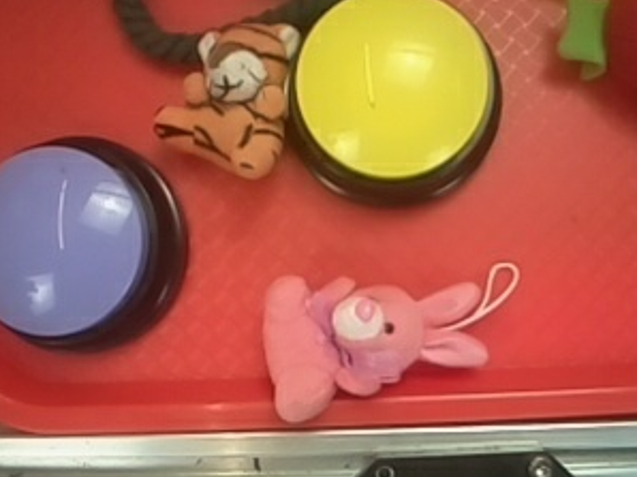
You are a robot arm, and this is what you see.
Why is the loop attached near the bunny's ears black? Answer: The loop near the bunny's ears is actually white, not black.
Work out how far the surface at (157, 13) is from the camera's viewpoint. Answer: about 310 millimetres
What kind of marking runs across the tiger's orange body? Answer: dark stripes
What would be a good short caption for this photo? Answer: Plush toys and round buttons on a tray
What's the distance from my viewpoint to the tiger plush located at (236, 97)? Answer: about 272 millimetres
